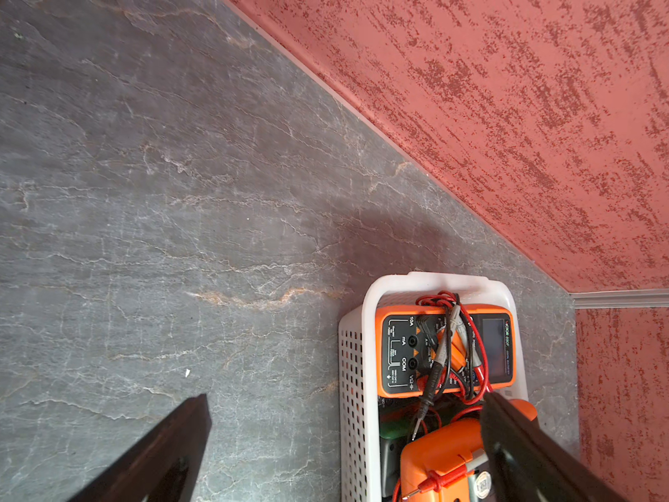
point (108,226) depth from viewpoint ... 9.6 inches
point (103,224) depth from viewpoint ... 9.6 inches
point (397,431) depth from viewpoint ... 10.3 inches
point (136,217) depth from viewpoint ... 10.1 inches
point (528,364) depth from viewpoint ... 22.8 inches
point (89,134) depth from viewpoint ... 9.8 inches
